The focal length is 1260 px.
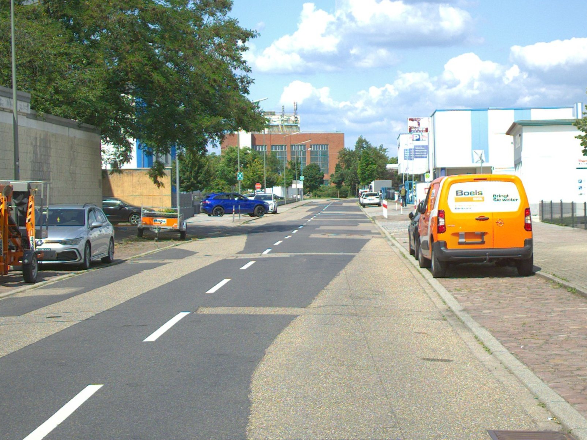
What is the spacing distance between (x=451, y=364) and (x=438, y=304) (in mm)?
5844

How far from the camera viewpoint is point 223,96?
48074mm

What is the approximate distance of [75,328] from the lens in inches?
603

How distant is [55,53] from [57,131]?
242 cm

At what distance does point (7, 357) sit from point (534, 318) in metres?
6.65

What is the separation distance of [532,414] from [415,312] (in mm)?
7330

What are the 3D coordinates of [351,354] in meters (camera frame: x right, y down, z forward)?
(0.58, 1.32, 12.48)

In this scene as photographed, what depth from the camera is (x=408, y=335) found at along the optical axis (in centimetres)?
1413

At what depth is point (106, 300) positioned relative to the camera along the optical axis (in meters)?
19.0

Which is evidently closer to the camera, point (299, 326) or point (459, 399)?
point (459, 399)

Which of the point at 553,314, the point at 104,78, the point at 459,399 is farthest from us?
the point at 104,78

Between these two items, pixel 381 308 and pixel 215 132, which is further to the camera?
pixel 215 132

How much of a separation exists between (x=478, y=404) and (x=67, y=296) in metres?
12.1

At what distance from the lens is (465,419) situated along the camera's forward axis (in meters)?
9.11

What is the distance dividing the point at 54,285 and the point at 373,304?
7.90m

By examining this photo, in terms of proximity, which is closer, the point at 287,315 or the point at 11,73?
the point at 287,315

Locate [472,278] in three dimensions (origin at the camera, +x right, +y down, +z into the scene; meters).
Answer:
(3.17, 1.03, 22.25)

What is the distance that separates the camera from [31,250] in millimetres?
24966

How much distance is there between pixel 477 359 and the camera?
12404 millimetres

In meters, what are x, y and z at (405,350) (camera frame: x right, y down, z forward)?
(1.14, 1.32, 12.81)

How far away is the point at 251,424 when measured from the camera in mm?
8851

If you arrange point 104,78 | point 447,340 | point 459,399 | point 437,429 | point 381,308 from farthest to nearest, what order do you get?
point 104,78
point 381,308
point 447,340
point 459,399
point 437,429

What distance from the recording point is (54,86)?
39013 millimetres
